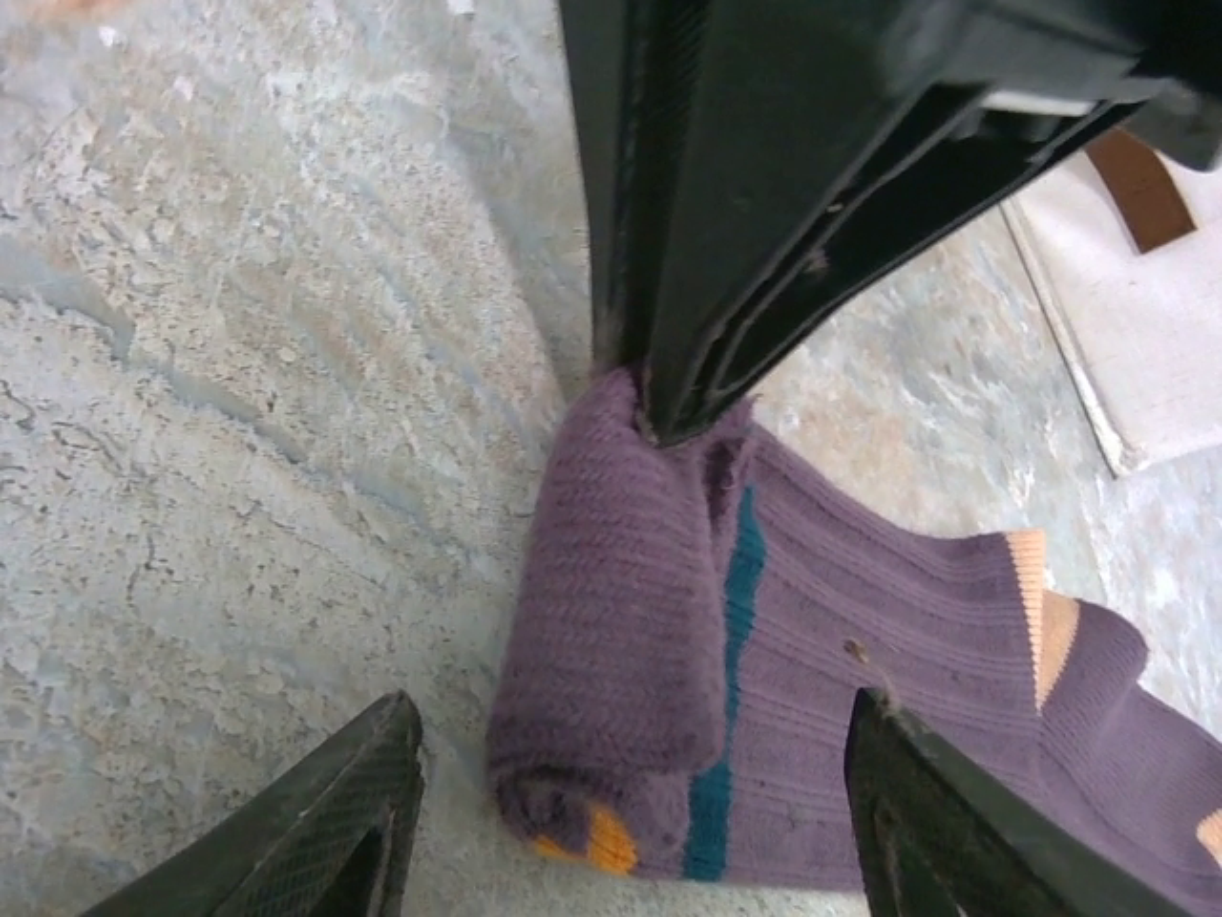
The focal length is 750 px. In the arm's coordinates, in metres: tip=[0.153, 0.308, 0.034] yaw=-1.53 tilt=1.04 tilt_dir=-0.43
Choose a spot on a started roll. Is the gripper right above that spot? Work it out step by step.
Started roll: pixel (611, 612)
Going straight down, the gripper lands at: (624, 733)
Error right in the picture ~ -0.001 m
Error up in the picture ~ 0.016 m
Picture right, in the arm's axes = (cos(yaw), sin(yaw)) = (cos(-1.53), sin(-1.53)) = (0.041, -0.999)
Picture up, in the arm's axes = (-sin(yaw), cos(yaw)) = (0.999, 0.041)
Move = error right * picture right + error up * picture up = -0.001 * (0.041, -0.999) + 0.016 * (0.999, 0.041) = (0.016, 0.002) m
New position = tip + move = (0.153, 0.308) + (0.016, 0.002) = (0.169, 0.310) m
Distance to move = sqrt(0.016**2 + 0.002**2) = 0.016 m
Lined up (within 0.02 m)? 0.016 < 0.02, so yes
